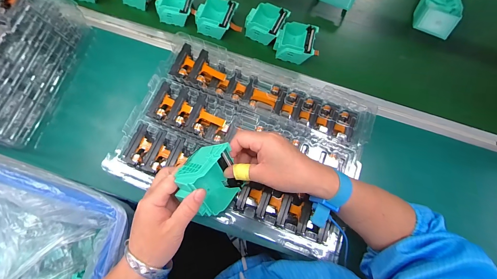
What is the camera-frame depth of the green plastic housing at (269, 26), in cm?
52.9
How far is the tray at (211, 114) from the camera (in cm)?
41.3
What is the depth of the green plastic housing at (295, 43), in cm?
51.7
